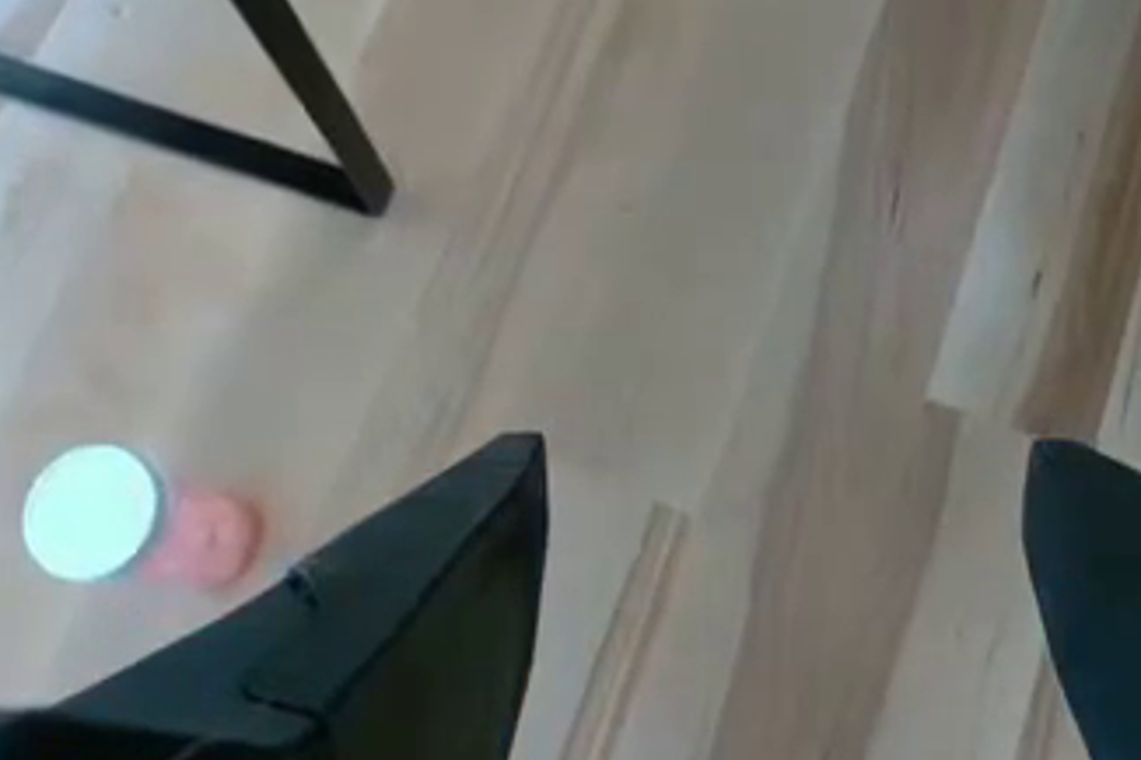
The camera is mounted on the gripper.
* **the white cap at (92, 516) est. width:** 27 mm
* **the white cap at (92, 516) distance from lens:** 220 mm
